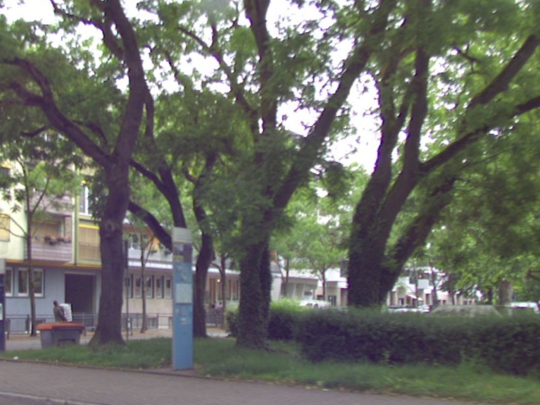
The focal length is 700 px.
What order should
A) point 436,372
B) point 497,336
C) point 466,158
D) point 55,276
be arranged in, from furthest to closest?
point 55,276 > point 466,158 > point 497,336 > point 436,372

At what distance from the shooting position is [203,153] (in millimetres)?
22334

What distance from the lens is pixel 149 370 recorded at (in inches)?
539

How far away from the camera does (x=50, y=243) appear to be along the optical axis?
40576 millimetres

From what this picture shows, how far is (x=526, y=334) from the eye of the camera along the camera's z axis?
1327 centimetres

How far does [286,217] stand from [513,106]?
5504 mm

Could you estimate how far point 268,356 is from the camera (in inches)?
572

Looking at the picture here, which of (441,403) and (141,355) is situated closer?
(441,403)

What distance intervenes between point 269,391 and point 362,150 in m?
20.7

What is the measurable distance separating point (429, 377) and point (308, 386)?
1.88 meters

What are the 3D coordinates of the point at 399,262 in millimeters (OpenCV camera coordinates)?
(3412, 1627, 20322)

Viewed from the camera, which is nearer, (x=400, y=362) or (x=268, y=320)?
(x=400, y=362)

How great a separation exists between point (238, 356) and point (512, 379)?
17.7ft

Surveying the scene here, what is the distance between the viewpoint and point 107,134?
24.0 metres

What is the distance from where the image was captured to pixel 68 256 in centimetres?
4211

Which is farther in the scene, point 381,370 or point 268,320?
point 268,320

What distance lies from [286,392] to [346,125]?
1205 centimetres

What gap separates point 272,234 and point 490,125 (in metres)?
6.75

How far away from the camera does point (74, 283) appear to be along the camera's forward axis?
1894 inches

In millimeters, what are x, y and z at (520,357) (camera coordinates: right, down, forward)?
(4225, 2645, 13177)

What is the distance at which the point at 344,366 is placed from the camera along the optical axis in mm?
12768

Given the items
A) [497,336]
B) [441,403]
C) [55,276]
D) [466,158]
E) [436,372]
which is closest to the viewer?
[441,403]

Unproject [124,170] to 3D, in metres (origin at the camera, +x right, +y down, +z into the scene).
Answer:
(-3.69, -0.82, 17.80)
